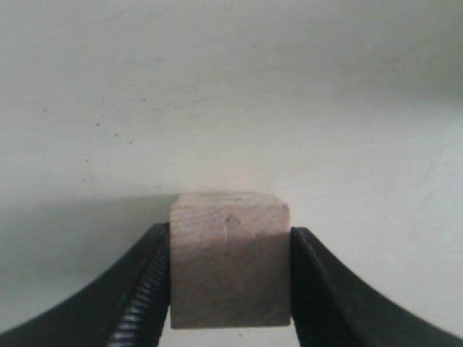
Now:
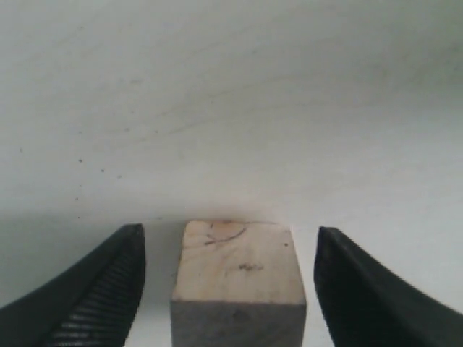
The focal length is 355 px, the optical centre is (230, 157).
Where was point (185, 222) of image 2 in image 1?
[181, 193]
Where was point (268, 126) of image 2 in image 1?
[261, 107]
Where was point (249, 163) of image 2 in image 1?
[244, 138]
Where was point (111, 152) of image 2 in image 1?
[127, 120]
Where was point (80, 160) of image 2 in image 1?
[98, 124]
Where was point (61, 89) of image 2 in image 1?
[94, 60]
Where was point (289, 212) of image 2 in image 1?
[275, 187]
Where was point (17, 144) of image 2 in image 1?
[43, 104]
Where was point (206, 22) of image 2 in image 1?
[219, 20]
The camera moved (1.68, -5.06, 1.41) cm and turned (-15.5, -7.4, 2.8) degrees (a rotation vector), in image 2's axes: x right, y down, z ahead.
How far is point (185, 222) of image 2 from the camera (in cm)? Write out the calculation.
Same point in image 1: (181, 193)
Lens distortion: small
Without the rotation = (181, 193) rotated by (15.5, 7.4, -2.8) degrees = (227, 98)
Disparity in y = 98 − 222 = -124 px
Pixels from centre = 98 − 157 = -59 px
Depth = (focal length × move down − pixels from centre × move ahead) / disparity = (355 × (-5.06) − (-59) × 1.41) / (-124) = (-1796.3 − (-83.19)) / (-124) = -1713.11 / (-124) = 13.8 cm
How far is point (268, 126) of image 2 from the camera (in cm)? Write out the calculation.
Same point in image 1: (261, 107)
Lens distortion: small
Without the rotation = (261, 107) rotated by (15.5, 7.4, -2.8) degrees = (307, -3)
Disparity in y = -3 − 126 = -129 px
Pixels from centre = -3 − 157 = -160 px
Depth = (focal length × move down − pixels from centre × move ahead) / disparity = (355 × (-5.06) − (-160) × 1.41) / (-129) = (-1796.3 − (-225.6)) / (-129) = -1570.7 / (-129) = 12.2 cm
